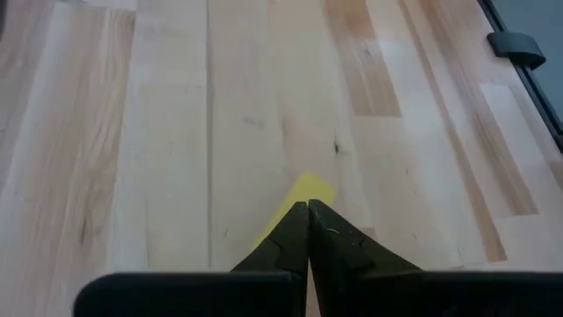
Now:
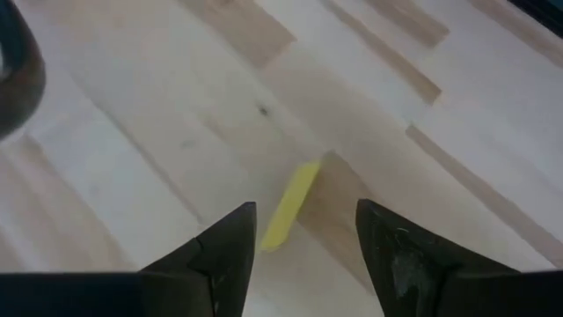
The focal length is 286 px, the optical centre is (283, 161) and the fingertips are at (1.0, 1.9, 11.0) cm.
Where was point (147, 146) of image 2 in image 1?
[217, 98]
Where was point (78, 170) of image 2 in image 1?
[146, 69]
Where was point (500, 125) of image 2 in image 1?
out of view
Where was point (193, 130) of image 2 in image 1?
[266, 117]
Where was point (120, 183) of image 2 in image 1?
[169, 107]
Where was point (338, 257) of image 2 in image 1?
out of view
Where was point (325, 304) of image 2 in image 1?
out of view
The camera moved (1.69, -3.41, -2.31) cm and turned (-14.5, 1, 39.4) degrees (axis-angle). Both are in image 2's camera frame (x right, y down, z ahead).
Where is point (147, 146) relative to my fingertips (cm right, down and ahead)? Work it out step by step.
In image 1: (217, 98)
Lens distortion: small
With the camera's turn undone = (217, 98) rotated by (14.5, -1, -39.4) degrees = (156, 86)
Disparity in y = 86 − 146 = -60 px
Pixels from centre = 86 − 161 = -75 px
Depth = (focal length × move down − pixels from centre × move ahead) / disparity = (286 × (-3.41) − (-75) × (-2.31)) / (-60) = (-975.26 − 173.25) / (-60) = -1148.51 / (-60) = 19.1 cm
Right of the camera = (x − centre x) × depth / focal length = (147 − 283) × 19.1 / 286 = -9.1 cm
Down from the camera = (y − centre y) × depth / focal length = (146 − 161) × 19.1 / 286 = -1.0 cm
From the fingertips = (right, down, depth) − fingertips = (-9.1, -1.0, 19.1) − (1.0, 1.9, 11.0) = (-10.1, -2.9, 8.1) cm
Between the fingers? no
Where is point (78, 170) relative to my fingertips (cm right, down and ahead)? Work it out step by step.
In image 1: (146, 69)
Lens distortion: small
With the camera's turn undone = (146, 69) rotated by (14.5, -1, -39.4) degrees = (76, 111)
Disparity in y = 111 − 170 = -59 px
Pixels from centre = 111 − 161 = -50 px
Depth = (focal length × move down − pixels from centre × move ahead) / disparity = (286 × (-3.41) − (-50) × (-2.31)) / (-59) = (-975.26 − 115.5) / (-59) = -1090.76 / (-59) = 18.5 cm
Right of the camera = (x − centre x) × depth / focal length = (78 − 283) × 18.5 / 286 = -13.3 cm
Down from the camera = (y − centre y) × depth / focal length = (170 − 161) × 18.5 / 286 = 0.6 cm
From the fingertips = (right, down, depth) − fingertips = (-13.3, 0.6, 18.5) − (1.0, 1.9, 11.0) = (-14.3, -1.3, 7.5) cm
Between the fingers? no
